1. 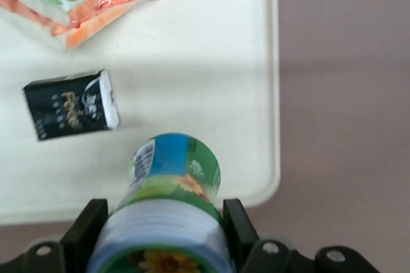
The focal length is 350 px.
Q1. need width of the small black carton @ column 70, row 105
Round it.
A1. 2 in

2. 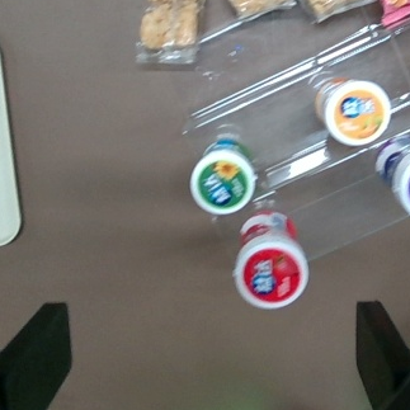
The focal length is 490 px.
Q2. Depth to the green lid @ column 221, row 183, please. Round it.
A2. 17 in

